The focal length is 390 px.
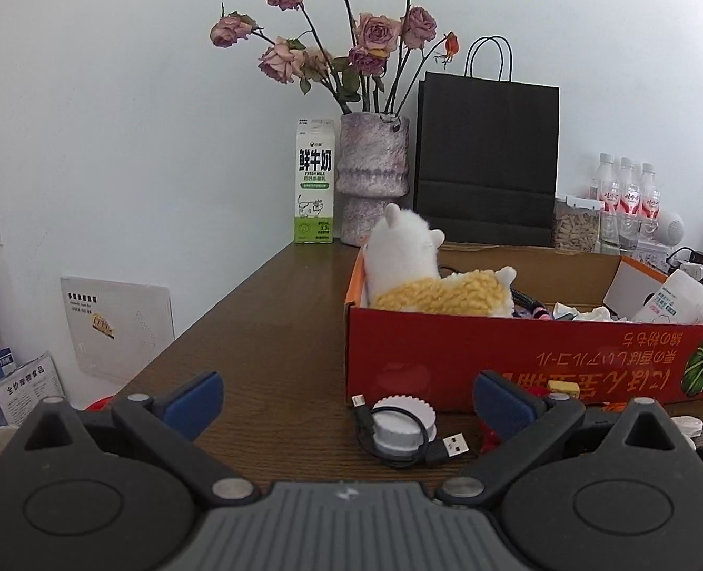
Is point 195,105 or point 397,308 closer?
point 397,308

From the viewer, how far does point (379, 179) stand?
0.660m

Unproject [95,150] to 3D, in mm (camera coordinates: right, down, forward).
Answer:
(-674, -351, 829)

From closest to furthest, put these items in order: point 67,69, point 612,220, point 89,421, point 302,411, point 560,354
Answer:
point 89,421 < point 560,354 < point 302,411 < point 612,220 < point 67,69

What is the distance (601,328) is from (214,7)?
948 millimetres

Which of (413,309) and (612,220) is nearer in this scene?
(413,309)

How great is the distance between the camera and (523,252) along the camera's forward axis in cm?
42.5

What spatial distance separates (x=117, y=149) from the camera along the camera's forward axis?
82.2 cm

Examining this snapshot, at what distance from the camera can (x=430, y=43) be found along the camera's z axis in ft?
2.202

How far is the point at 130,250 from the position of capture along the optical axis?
2.937 ft

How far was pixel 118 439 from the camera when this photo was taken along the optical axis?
0.081 meters

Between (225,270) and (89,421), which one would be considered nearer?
(89,421)

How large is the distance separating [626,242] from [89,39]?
1367mm

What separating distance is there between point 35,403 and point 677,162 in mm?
1974

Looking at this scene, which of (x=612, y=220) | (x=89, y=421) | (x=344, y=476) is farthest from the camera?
(x=612, y=220)

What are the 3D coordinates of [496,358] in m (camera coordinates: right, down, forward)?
(0.087, 0.044, 0.222)

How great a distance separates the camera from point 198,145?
799 millimetres

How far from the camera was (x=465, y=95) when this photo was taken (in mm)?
619

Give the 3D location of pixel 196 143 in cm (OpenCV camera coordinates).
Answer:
(-35.0, -31.8, 79.8)

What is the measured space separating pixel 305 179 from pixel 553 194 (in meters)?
0.454

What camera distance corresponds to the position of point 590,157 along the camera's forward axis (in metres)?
0.700

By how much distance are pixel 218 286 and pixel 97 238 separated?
1.301 feet

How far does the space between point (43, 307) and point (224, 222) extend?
30.34 inches
